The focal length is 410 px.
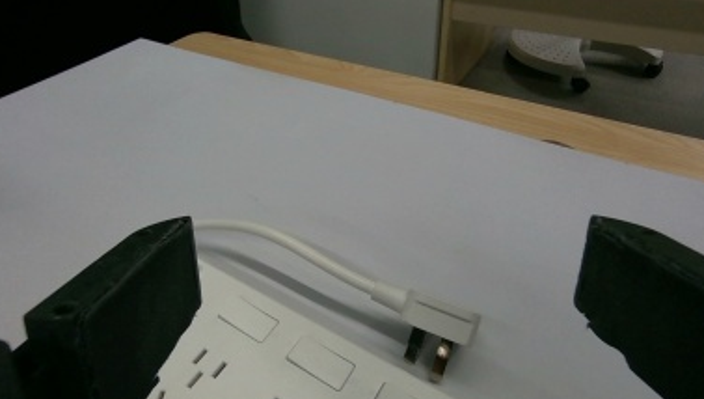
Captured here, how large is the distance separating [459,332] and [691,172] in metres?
0.274

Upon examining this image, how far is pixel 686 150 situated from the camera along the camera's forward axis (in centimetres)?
34.4

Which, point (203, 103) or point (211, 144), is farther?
point (203, 103)

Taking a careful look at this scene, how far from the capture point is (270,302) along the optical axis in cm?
20.6

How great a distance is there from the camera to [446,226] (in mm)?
272

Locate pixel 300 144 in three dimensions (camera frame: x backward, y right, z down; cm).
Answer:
(-35.4, -4.5, -4.8)

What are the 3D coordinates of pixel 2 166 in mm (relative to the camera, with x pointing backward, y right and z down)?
(-355, -309, -29)

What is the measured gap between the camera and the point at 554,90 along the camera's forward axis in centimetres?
158.7

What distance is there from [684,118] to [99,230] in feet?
5.796

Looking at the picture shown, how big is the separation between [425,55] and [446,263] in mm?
1343

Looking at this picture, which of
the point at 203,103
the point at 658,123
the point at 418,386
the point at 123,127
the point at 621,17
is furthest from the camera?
the point at 658,123

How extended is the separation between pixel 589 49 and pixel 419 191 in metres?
1.910

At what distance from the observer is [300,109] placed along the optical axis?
39.9 centimetres

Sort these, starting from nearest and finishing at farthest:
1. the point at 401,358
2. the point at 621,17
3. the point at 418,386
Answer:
the point at 418,386, the point at 401,358, the point at 621,17

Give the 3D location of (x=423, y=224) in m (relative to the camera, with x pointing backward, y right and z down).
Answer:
(-0.274, 0.049, 0.017)

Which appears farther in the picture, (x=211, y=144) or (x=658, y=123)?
(x=658, y=123)

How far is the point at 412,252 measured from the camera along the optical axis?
0.842ft

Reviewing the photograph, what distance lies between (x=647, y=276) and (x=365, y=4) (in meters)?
1.534

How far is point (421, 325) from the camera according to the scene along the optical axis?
186 mm

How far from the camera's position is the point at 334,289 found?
0.784ft

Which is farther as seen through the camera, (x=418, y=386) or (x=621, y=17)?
(x=621, y=17)

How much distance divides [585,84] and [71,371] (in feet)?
6.109

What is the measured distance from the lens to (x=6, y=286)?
255 millimetres
